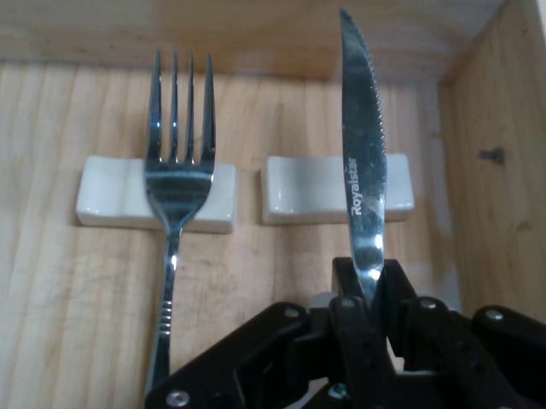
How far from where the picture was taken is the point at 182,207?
9.22 inches

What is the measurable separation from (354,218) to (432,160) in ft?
0.390

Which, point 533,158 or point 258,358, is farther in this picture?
point 533,158

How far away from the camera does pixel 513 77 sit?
22.4 cm

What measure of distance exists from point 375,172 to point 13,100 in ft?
0.656

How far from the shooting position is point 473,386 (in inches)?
3.89

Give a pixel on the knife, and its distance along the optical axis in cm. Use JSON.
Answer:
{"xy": [363, 162], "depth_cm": 18.0}

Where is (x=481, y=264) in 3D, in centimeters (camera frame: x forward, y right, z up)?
(24.3, 9.7, -2.8)

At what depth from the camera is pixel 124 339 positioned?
0.232 metres

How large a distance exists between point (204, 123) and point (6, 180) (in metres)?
0.102

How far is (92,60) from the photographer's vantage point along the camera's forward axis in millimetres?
276

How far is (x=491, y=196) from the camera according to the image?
0.238 metres

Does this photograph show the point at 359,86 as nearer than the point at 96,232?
Yes

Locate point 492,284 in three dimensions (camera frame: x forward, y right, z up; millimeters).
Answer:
(234, 99, -36)

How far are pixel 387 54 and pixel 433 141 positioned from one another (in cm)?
5.3

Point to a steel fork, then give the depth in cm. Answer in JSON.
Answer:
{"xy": [178, 183], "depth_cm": 23.4}

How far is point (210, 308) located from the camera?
239 mm

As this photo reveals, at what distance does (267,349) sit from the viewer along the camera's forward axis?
0.404 feet

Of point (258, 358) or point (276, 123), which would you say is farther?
point (276, 123)
